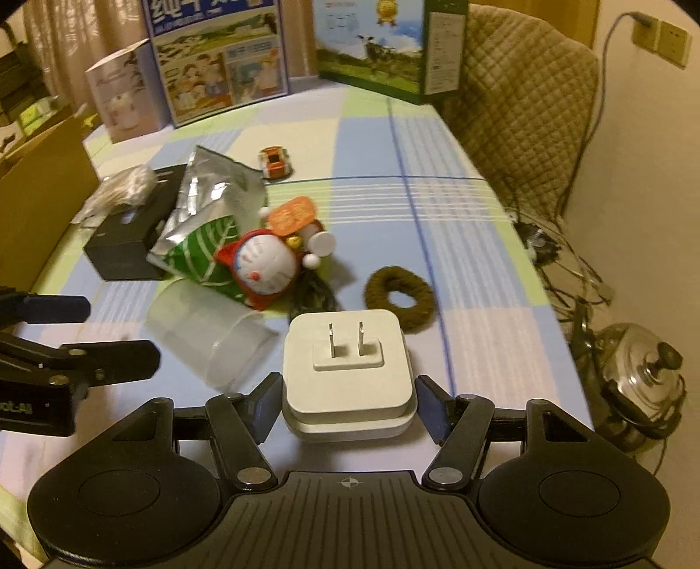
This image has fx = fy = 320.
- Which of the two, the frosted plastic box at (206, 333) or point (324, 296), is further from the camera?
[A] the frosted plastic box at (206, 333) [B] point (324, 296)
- [B]
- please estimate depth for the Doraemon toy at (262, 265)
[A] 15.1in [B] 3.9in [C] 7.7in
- [C]
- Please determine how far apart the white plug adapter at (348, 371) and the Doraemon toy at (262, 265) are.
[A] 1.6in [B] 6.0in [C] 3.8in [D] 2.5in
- [C]
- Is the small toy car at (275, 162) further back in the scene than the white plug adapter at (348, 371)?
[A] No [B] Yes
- [B]
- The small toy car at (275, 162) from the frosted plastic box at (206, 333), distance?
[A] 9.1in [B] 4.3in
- [A]
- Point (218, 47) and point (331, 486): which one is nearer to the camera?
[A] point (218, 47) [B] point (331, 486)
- [B]
